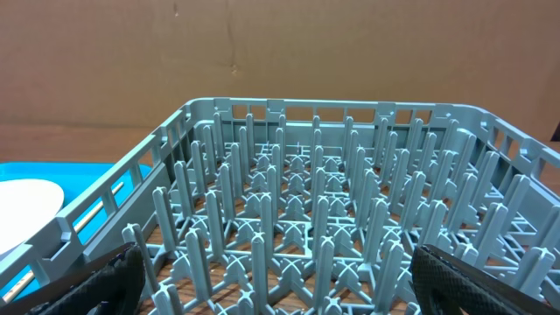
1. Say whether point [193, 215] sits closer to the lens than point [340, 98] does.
Yes
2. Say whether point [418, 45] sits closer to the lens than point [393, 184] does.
No
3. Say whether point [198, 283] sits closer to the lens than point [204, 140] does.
Yes
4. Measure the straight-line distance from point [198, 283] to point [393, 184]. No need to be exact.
That's roughly 0.27 m.
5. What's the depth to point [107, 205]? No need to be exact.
Close to 0.28 m.
